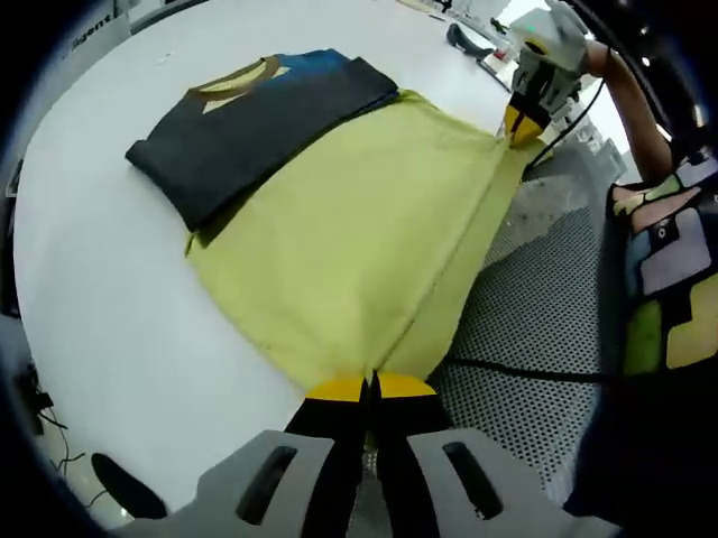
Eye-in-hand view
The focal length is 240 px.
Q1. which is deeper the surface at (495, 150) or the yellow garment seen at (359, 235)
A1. surface at (495, 150)

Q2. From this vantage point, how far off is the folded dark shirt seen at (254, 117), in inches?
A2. 7.5

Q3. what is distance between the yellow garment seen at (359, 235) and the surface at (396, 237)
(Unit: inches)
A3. 1.0

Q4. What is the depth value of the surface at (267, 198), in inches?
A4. 7.0

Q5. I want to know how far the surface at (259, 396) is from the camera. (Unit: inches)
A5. 5.8

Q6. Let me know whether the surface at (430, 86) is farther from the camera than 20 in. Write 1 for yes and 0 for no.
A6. 0

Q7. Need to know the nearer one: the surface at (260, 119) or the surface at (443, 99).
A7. surface at (260, 119)

